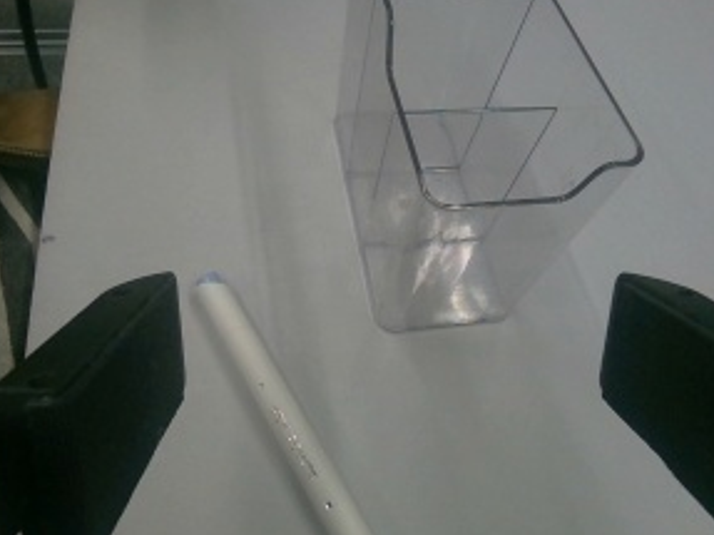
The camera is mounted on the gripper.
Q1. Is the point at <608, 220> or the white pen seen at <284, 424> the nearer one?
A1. the white pen seen at <284, 424>

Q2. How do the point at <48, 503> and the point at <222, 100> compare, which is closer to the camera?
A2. the point at <48, 503>

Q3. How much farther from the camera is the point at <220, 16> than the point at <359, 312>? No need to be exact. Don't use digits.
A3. eight centimetres

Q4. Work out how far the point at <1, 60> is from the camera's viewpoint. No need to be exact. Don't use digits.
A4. one hundred twenty-three centimetres

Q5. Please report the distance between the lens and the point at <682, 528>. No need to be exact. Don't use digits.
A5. twenty-one centimetres

